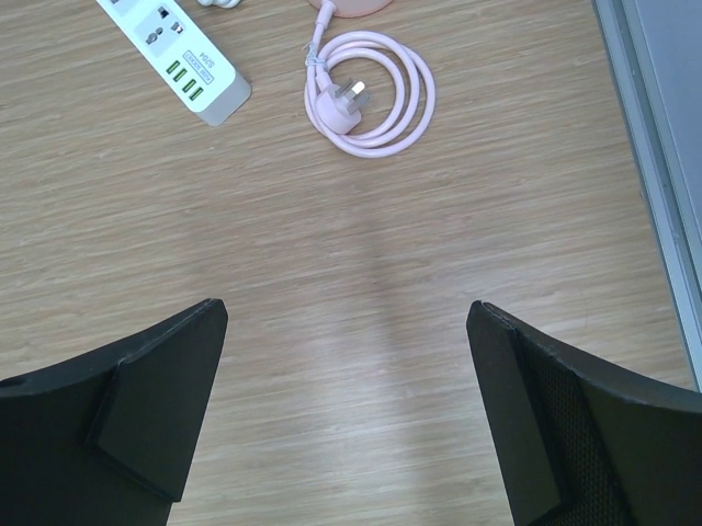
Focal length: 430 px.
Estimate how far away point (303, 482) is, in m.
0.338
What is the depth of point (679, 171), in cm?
31.9
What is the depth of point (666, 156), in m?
0.324
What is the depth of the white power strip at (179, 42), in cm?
34.4
